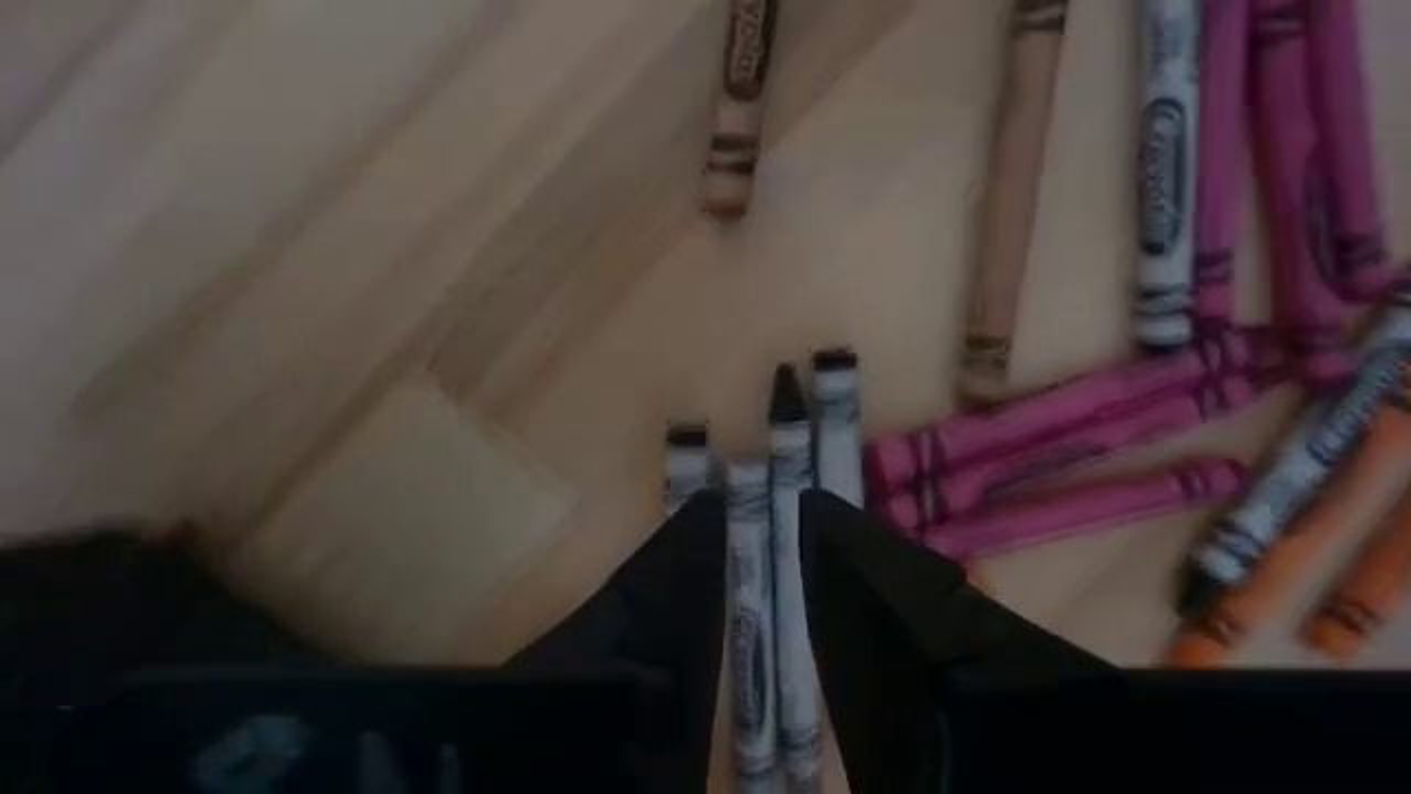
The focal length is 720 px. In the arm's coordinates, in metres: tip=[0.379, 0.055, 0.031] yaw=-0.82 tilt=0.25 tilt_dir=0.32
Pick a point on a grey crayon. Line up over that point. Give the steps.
Grey crayon: pixel (763, 578)
Going straight down, the gripper lands at: (747, 483)
Error right in the image ≈ 0.004 m
Error up in the image ≈ -0.020 m
Image right, in the arm's axes = (cos(yaw), sin(yaw)) = (cos(-0.82), sin(-0.82)) = (0.682, -0.731)
Image up, in the arm's axes = (-sin(yaw), cos(yaw)) = (0.731, 0.682)
Move = error right × image right + error up × image up = 0.004 × (0.682, -0.731) + (-0.020) × (0.731, 0.682) = (-0.012, -0.017) m
Goal = tip + move = (0.379, 0.055) + (-0.012, -0.017) = (0.367, 0.038) m
Length of the move = √((-0.012)² + (-0.017)²) = 0.021 m
Lined up before the move (within 0.02 m)? 0.021 ≥ 0.02, so no
